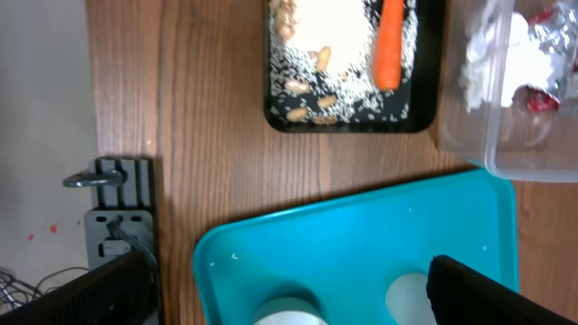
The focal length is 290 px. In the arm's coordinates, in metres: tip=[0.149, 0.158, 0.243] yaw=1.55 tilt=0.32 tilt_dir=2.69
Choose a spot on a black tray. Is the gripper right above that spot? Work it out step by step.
Black tray: at (420, 90)
Going straight down, the gripper lands at: (259, 155)
Gap right in the picture: about 0.183 m
Gap up in the picture: about 0.078 m
Picture right, in the arm's axes = (cos(yaw), sin(yaw)) = (cos(1.55), sin(1.55)) = (0.021, 1.000)
Picture up, in the arm's axes = (-sin(yaw), cos(yaw)) = (-1.000, 0.021)
Move = gap right * picture right + gap up * picture up = 0.183 * (0.021, 1.000) + 0.078 * (-1.000, 0.021) = (-0.074, 0.185) m
Target = tip + move = (0.149, 0.158) + (-0.074, 0.185) = (0.075, 0.343) m
Length of the move = sqrt((-0.074)^2 + 0.185^2) = 0.199 m
Lined up (within 0.02 m)? 0.199 >= 0.02, so no
